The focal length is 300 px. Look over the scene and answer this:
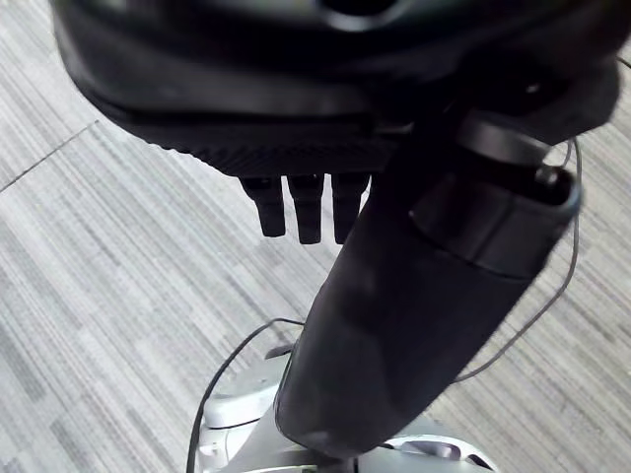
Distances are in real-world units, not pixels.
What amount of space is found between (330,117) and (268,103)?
1.1 cm

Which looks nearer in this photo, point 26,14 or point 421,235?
point 421,235

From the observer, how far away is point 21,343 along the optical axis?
2.101 feet

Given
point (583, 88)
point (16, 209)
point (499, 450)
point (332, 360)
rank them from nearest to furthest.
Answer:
point (583, 88) < point (332, 360) < point (499, 450) < point (16, 209)

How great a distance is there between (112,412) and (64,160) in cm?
59.7

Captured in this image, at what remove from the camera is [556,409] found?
589mm

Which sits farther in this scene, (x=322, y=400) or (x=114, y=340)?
(x=114, y=340)

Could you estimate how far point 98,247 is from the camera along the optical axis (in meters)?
0.678

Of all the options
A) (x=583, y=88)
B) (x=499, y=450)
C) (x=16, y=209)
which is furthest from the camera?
(x=16, y=209)

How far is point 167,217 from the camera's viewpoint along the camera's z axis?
0.689 metres

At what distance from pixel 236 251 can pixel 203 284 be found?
0.099 meters

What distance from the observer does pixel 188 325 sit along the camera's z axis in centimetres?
64.3

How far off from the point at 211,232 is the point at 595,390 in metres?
0.875

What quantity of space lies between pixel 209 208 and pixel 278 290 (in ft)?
0.825

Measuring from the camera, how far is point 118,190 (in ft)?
2.308

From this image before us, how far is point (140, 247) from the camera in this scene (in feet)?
2.218

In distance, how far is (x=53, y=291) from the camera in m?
0.661

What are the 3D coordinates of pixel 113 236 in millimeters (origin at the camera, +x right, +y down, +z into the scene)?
(-492, -30, 682)

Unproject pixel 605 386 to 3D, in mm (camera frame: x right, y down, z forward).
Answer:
(562, 278, 600)

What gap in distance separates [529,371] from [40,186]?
1170mm

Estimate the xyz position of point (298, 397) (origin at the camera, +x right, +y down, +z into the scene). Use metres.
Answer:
(-0.008, 0.038, 0.078)

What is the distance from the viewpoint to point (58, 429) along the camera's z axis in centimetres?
61.0

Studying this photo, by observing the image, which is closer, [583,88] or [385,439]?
[583,88]
